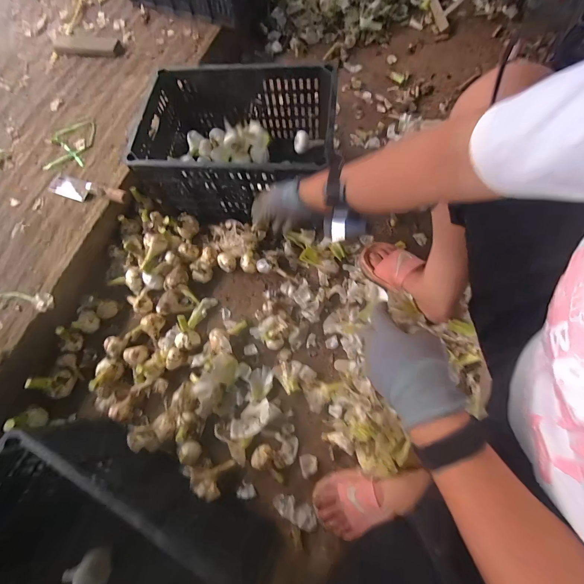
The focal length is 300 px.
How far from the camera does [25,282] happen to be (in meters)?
0.70

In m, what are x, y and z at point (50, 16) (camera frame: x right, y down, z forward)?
(-0.837, -0.957, 1.032)

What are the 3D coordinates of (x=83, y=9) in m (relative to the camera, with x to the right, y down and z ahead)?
(-0.707, -0.956, 1.008)

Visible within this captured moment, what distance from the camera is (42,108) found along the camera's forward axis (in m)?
0.90

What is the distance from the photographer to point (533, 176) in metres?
0.24

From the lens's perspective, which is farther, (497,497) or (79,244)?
(79,244)

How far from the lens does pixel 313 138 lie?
0.84 m

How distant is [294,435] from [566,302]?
0.57 m

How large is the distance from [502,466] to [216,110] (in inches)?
36.96

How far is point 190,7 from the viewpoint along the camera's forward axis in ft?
3.19

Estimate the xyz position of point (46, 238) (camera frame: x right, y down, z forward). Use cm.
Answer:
(-60.6, -13.2, 73.3)

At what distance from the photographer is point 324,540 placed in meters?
0.60

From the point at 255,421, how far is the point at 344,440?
19.3 centimetres

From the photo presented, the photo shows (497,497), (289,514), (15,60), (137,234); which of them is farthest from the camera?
(15,60)

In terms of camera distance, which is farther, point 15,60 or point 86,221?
point 15,60

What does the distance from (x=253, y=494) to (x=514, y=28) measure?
163.2 centimetres

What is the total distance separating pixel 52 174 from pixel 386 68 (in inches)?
41.91

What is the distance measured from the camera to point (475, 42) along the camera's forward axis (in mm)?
1021

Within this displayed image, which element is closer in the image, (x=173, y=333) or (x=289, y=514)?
(x=289, y=514)

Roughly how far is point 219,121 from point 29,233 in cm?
57.3

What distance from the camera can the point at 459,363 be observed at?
58.8 cm

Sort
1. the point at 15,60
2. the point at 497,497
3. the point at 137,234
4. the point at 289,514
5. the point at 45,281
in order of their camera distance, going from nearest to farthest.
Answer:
the point at 497,497
the point at 289,514
the point at 45,281
the point at 137,234
the point at 15,60

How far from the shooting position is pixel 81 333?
75.9 centimetres
